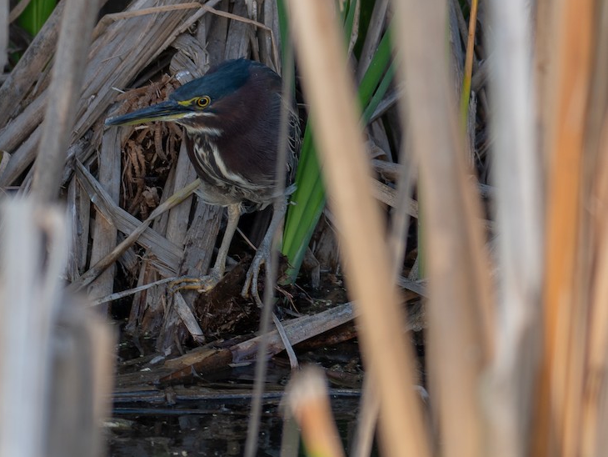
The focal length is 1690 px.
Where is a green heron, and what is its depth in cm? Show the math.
Position in the image: (231, 147)
Edge pixels: (217, 67), (257, 297)
Size in the image = √((257 - 217)² + (297 - 67)²) = 233 px
True size ≈ 19.1 cm
Distance from the camera = focal length · true size / size in the image = 1690 · 19.1 / 233 = 138.5 cm
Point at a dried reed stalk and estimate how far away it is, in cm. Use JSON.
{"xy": [564, 189], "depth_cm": 78.8}
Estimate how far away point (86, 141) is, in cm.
141.5
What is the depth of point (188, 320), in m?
1.340
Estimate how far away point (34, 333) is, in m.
0.751
